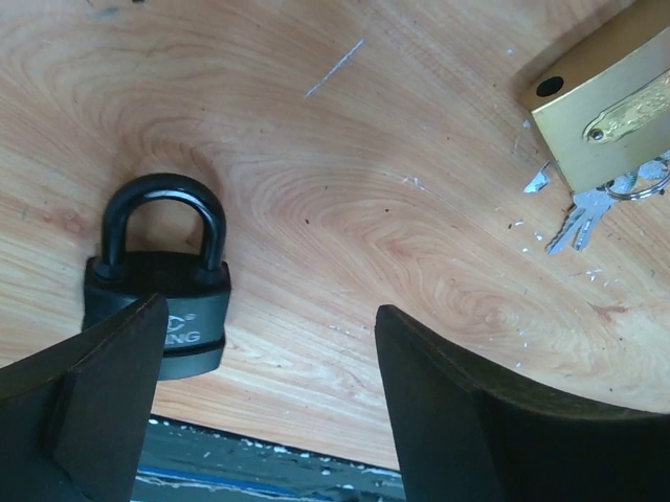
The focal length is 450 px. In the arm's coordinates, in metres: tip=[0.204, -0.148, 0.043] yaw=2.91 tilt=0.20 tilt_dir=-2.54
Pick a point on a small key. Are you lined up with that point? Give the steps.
Small key: pixel (595, 203)
Where the gripper would land: (259, 240)
Offset right in the picture: about 0.131 m
Offset up in the picture: about 0.014 m
Picture right, in the arm's axes = (cos(yaw), sin(yaw)) = (cos(2.91), sin(2.91)) = (-0.973, 0.230)
Picture up, in the arm's axes = (-sin(yaw), cos(yaw)) = (-0.230, -0.973)
Move = offset right * picture right + offset up * picture up = 0.131 * (-0.973, 0.230) + 0.014 * (-0.230, -0.973) = (-0.131, 0.017) m
New position = tip + move = (0.204, -0.148) + (-0.131, 0.017) = (0.073, -0.131) m
Length of the move = sqrt((-0.131)^2 + 0.017^2) = 0.132 m
Lined up (within 0.02 m)? 0.132 >= 0.02, so no
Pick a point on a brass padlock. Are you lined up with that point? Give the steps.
Brass padlock: pixel (617, 101)
Where the gripper would land: (259, 240)
Offset right in the picture: about 0.103 m
Offset up in the picture: about 0.061 m
Picture right, in the arm's axes = (cos(yaw), sin(yaw)) = (cos(2.91), sin(2.91)) = (-0.973, 0.230)
Picture up, in the arm's axes = (-sin(yaw), cos(yaw)) = (-0.230, -0.973)
Move = offset right * picture right + offset up * picture up = 0.103 * (-0.973, 0.230) + 0.061 * (-0.230, -0.973) = (-0.114, -0.036) m
New position = tip + move = (0.204, -0.148) + (-0.114, -0.036) = (0.090, -0.184) m
Length of the move = sqrt((-0.114)^2 + (-0.036)^2) = 0.120 m
Lined up (within 0.02 m)? 0.120 >= 0.02, so no
